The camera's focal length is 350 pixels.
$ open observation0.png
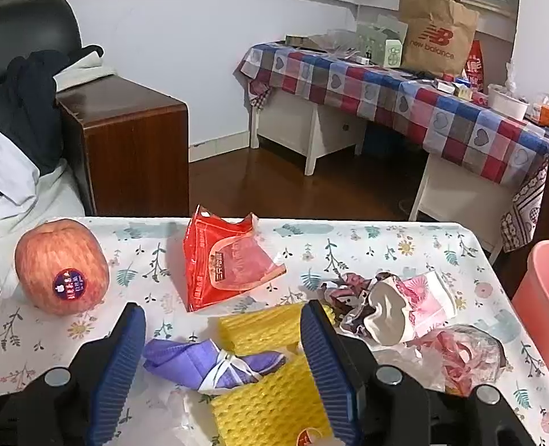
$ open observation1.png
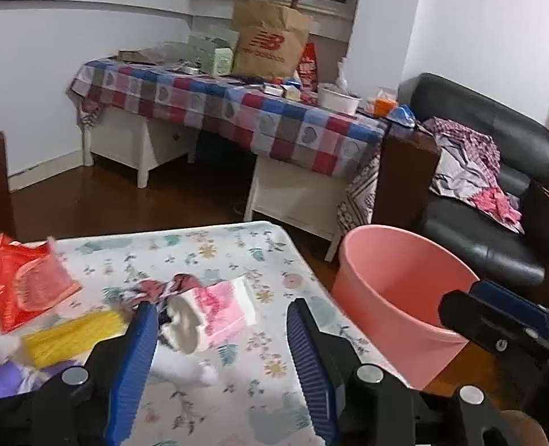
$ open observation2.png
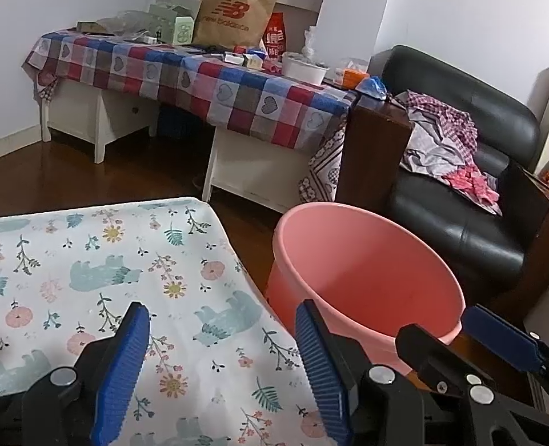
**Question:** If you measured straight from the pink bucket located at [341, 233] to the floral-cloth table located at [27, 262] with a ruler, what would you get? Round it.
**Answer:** 0.36 metres.

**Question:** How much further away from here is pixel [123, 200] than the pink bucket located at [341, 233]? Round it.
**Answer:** 0.75 metres.

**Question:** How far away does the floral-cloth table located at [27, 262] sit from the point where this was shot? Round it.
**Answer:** 0.25 metres.

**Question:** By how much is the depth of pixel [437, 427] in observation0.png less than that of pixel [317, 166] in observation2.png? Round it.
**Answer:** 0.97 metres.

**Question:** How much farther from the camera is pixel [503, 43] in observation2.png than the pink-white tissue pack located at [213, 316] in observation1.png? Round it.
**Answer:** 0.95 metres.

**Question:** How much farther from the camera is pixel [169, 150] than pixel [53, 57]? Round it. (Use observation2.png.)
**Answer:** 0.48 metres.

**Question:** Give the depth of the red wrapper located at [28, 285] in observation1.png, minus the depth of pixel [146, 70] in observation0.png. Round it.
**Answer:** -0.93 metres.

